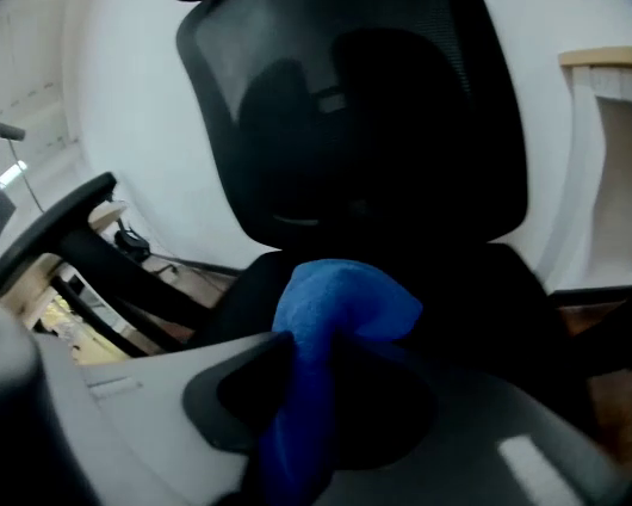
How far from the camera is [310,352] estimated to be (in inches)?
3.75

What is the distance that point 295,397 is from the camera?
9.0cm

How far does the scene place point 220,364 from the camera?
5.7cm

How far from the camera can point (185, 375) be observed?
0.045 m

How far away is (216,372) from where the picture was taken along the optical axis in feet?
0.168

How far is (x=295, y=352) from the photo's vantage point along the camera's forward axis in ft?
0.318
